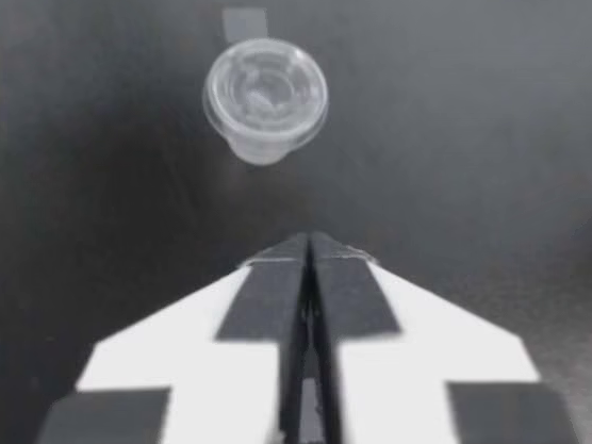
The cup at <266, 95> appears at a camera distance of 25.1 cm.
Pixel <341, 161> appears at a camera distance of 27.1 cm.
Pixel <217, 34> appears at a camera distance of 28.6 cm.
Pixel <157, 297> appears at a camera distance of 24.0 cm.
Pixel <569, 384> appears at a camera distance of 24.9 cm.
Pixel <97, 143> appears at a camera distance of 25.9 cm.
